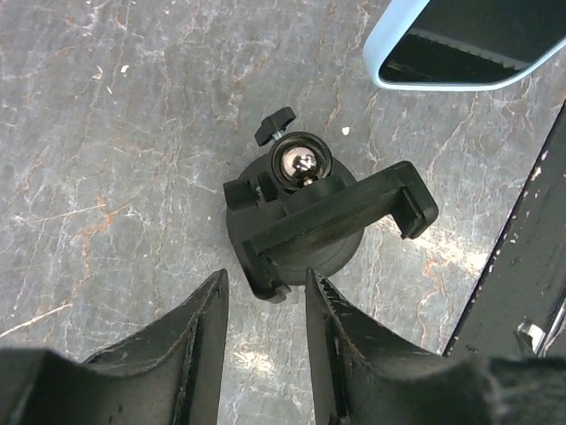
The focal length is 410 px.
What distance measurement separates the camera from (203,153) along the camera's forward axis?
347 millimetres

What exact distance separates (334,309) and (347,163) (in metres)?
0.252

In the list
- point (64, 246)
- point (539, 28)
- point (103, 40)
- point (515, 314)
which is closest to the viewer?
point (539, 28)

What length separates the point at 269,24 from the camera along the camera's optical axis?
0.360m

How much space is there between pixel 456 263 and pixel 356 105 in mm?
153

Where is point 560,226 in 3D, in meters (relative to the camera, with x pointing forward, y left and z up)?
(0.327, -0.222, -0.012)

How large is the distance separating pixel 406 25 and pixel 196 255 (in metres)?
0.256

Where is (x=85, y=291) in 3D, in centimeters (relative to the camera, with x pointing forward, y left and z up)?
(33.5, 16.8, -6.7)

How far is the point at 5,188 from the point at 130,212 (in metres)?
0.117

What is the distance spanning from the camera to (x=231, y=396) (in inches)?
12.59

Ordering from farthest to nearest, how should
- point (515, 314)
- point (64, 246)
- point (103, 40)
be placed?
point (103, 40) → point (64, 246) → point (515, 314)

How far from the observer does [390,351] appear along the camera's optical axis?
0.252 feet

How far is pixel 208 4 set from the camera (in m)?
0.365

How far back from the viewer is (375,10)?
1.175 ft

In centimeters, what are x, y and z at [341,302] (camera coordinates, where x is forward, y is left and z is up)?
(11.0, -1.6, -2.5)

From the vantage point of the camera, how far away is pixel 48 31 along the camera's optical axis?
1.205 feet

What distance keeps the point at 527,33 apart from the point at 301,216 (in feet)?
0.317

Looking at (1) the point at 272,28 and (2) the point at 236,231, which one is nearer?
(2) the point at 236,231

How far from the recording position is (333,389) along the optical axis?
0.261 feet

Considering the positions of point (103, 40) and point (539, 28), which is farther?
point (103, 40)

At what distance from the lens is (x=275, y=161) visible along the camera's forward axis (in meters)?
0.161

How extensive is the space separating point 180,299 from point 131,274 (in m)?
0.047
